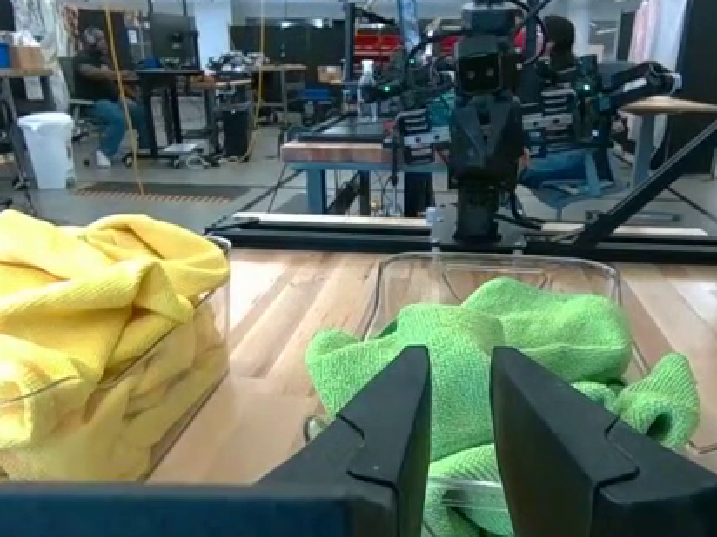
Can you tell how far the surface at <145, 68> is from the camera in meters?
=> I'd estimate 4.53 m.
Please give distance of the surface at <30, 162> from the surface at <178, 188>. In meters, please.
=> Approximately 1.00 m.
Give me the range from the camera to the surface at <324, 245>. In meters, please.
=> The surface at <324, 245> sits about 0.79 m away.
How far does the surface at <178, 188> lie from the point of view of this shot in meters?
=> The depth is 4.27 m.
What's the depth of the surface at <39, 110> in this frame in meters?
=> Approximately 4.37 m.
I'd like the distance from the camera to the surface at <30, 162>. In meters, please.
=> I'd estimate 4.19 m.
